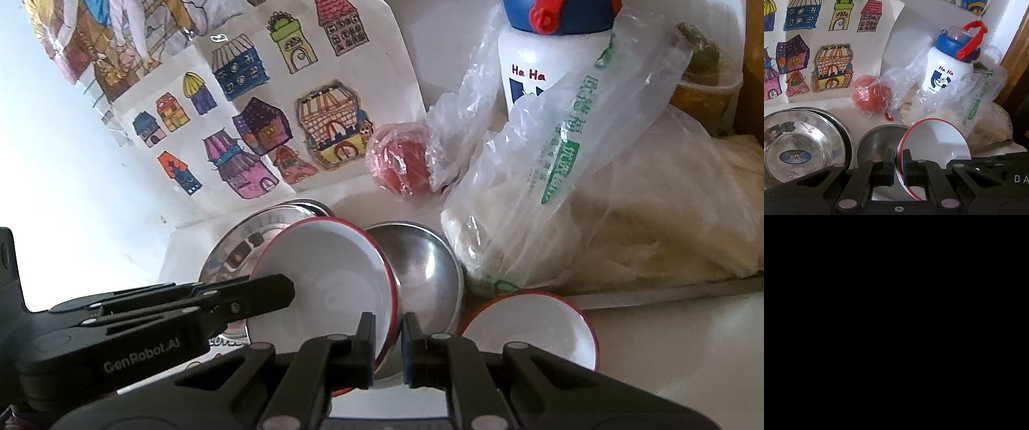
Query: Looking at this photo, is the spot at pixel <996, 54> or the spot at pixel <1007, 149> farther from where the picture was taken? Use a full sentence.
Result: For the spot at pixel <996, 54> versus the spot at pixel <1007, 149>, the deeper object is the spot at pixel <996, 54>.
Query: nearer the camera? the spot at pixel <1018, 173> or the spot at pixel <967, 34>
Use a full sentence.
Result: Of the spot at pixel <1018, 173> and the spot at pixel <967, 34>, nearest the camera position is the spot at pixel <1018, 173>.
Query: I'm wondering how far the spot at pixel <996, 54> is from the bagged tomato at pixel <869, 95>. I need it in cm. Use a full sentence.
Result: distance from the bagged tomato at pixel <869, 95> to the spot at pixel <996, 54> is roughly 40.7 cm
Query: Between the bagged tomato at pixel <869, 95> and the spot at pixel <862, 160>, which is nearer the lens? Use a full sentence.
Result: In the depth comparison of the spot at pixel <862, 160> and the bagged tomato at pixel <869, 95>, the closer one is the spot at pixel <862, 160>.
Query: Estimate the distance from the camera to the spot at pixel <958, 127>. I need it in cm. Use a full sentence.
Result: The z-distance from the camera to the spot at pixel <958, 127> is 26.1 cm.
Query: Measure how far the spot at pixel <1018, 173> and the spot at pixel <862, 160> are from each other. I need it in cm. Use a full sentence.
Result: The spot at pixel <1018, 173> and the spot at pixel <862, 160> are 17.7 cm apart.
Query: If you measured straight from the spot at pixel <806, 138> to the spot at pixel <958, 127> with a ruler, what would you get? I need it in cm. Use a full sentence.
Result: The 3D distance between the spot at pixel <806, 138> and the spot at pixel <958, 127> comes to 24.3 cm.
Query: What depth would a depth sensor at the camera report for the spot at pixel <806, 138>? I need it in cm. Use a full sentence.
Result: The spot at pixel <806, 138> lies at roughly 24.9 cm from the camera.
